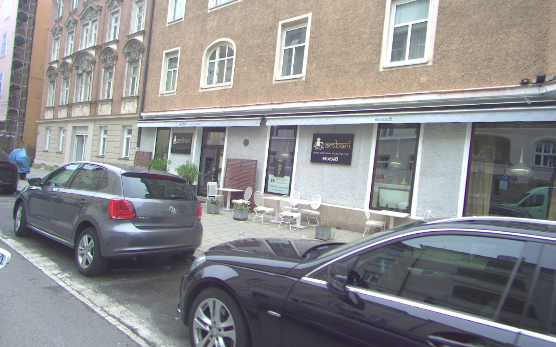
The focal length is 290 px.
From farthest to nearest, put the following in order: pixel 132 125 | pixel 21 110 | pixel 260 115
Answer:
pixel 21 110
pixel 132 125
pixel 260 115

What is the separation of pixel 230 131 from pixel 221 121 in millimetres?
514

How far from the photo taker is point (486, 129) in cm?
739

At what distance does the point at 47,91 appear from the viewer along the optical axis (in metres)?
22.8

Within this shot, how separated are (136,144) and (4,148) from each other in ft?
80.8

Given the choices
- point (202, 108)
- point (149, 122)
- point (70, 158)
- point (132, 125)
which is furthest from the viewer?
point (70, 158)

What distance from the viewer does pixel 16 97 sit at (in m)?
27.3

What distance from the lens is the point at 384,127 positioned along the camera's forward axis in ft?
28.2

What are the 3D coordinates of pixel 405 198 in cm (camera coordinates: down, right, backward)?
(46, 357, -807)

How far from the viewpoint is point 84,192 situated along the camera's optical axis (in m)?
3.98

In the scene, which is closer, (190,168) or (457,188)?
(457,188)

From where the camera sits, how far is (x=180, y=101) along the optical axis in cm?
1338

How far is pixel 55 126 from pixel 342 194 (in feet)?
76.3

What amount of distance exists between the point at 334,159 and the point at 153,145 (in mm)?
9887

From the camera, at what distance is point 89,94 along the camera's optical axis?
751 inches

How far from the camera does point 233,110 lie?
11237 millimetres

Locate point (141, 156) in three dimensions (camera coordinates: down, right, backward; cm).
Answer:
(-124, -720, -1492)

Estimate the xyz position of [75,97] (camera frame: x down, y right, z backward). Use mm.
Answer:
(-5520, -14032, -19652)

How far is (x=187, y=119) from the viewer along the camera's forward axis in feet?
41.4

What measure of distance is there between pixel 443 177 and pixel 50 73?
92.9 feet

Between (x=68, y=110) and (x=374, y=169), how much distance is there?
72.4ft

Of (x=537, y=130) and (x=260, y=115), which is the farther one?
(x=260, y=115)

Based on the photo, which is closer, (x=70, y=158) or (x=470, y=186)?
(x=470, y=186)
